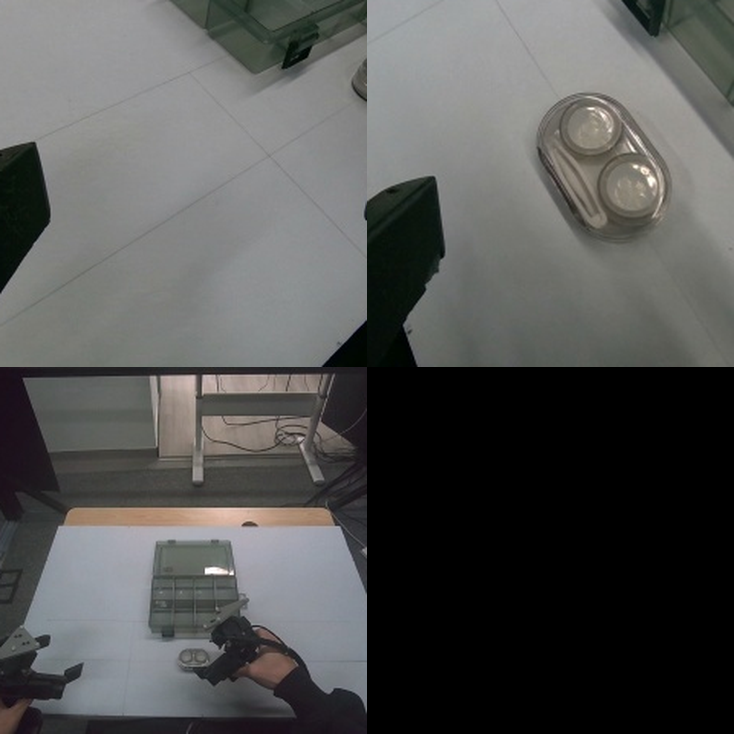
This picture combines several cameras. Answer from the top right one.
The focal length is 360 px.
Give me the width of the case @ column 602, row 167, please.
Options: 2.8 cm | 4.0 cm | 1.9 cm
4.0 cm
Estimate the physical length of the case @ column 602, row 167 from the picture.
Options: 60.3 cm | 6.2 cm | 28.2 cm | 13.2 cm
6.2 cm
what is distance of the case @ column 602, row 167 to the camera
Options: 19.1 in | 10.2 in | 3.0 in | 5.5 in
5.5 in
